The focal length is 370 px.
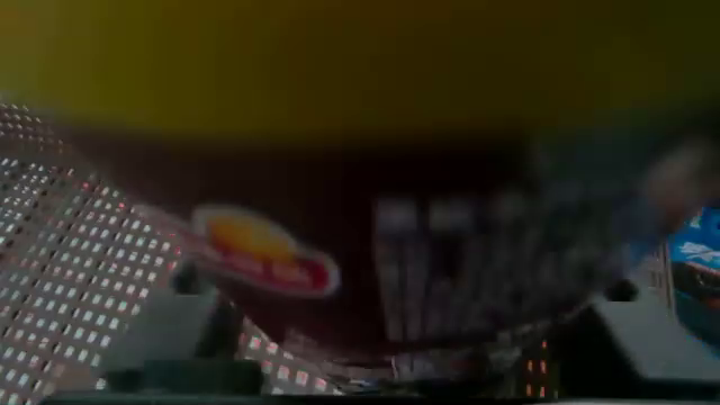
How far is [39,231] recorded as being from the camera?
11.65 inches
